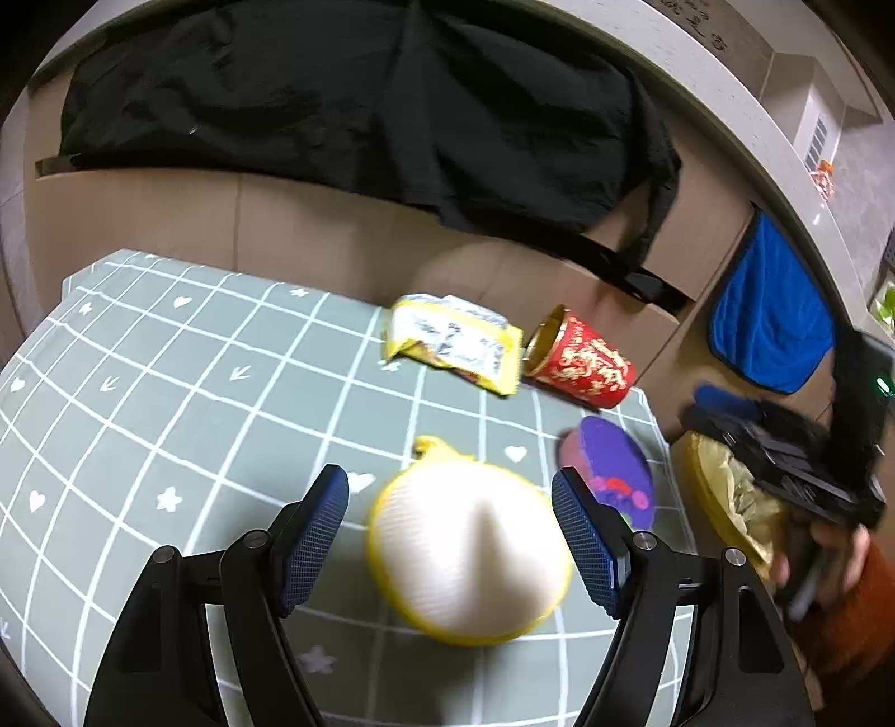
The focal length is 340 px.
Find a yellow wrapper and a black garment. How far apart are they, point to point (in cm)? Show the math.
Yellow wrapper: pixel (453, 347), depth ~ 25.7 cm
Black garment: pixel (364, 100), depth ~ 16.8 cm
Difference across the image ~ 17.1 cm
Depth difference = 25.7 - 16.8 = 8.9 cm
Total distance = sqrt(difference across the image**2 + depth difference**2) = sqrt(17.1**2 + 8.9**2) = 19.3 cm
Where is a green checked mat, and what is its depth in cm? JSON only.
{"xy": [167, 403], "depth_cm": 15.8}
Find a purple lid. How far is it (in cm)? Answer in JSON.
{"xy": [609, 470], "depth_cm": 20.4}
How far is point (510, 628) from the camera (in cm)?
12.8
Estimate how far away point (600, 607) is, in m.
0.160
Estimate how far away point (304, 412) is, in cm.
19.6
